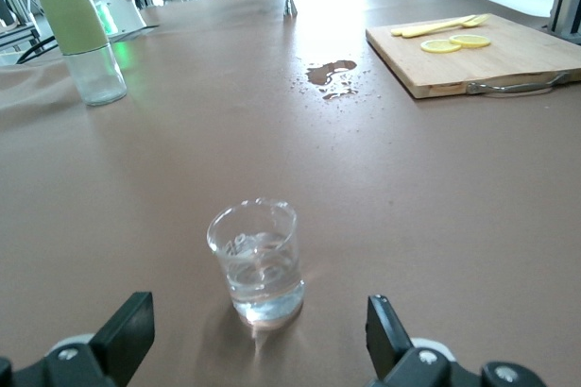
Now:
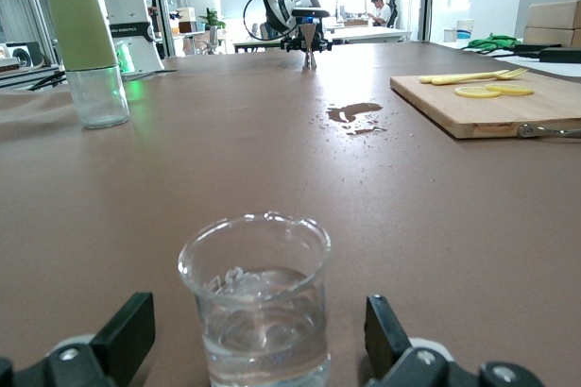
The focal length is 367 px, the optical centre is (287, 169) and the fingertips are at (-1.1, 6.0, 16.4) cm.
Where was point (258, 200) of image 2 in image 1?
[249, 171]
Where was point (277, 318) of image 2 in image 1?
[269, 262]
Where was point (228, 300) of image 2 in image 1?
[237, 258]
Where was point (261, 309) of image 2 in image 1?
[258, 259]
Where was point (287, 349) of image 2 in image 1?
[277, 279]
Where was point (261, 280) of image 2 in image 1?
[256, 240]
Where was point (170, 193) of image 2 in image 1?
[178, 170]
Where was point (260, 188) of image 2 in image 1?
[250, 159]
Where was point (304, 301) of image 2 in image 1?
[285, 251]
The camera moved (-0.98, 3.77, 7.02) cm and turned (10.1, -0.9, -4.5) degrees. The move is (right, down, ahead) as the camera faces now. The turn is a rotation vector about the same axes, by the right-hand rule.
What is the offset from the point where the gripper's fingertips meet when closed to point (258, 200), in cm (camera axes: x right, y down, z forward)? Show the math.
Match in image 1: (249, 171)
Lens distortion: small
Without the rotation = (249, 171) rotated by (-10.1, 0.9, 4.5) degrees = (252, 233)
Disparity in y = 233 - 200 = 33 px
Pixels from centre = 233 - 169 = 64 px
Depth = (focal length * move down - pixels from centre * move ahead) / disparity = (367 * 3.77 - 64 * 7.02) / 33 = (1383.59 - 449.28) / 33 = 934.31 / 33 = 28.3 cm
Right of the camera = (x - centre x) * depth / focal length = (258 - 287) * 28.3 / 367 = -2.2 cm
Down from the camera = (y - centre y) * depth / focal length = (200 - 169) * 28.3 / 367 = 2.4 cm
From the fingertips = (right, down, depth) - fingertips = (-2.2, 2.4, 28.3) - (-1.1, 6.0, 16.4) = (-1.1, -3.6, 11.9) cm
If I closed now, would that point be between the fingertips? no
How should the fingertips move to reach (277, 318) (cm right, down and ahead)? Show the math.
Match in image 1: (269, 262)
Lens distortion: small
Without the rotation = (269, 262) rotated by (-10.1, 0.9, 4.5) degrees = (263, 333)
Disparity in y = 333 - 318 = 15 px
Pixels from centre = 333 - 169 = 164 px
Depth = (focal length * move down - pixels from centre * move ahead) / disparity = (367 * 3.77 - 164 * 7.02) / 15 = (1383.59 - 1151.28) / 15 = 232.31 / 15 = 15.5 cm
Right of the camera = (x - centre x) * depth / focal length = (277 - 287) * 15.5 / 367 = -0.4 cm
Down from the camera = (y - centre y) * depth / focal length = (318 - 169) * 15.5 / 367 = 6.3 cm
From the fingertips = (right, down, depth) - fingertips = (-0.4, 6.3, 15.5) - (-1.1, 6.0, 16.4) = (0.7, 0.3, -0.9) cm
If I closed now, would that point be between the fingertips? yes
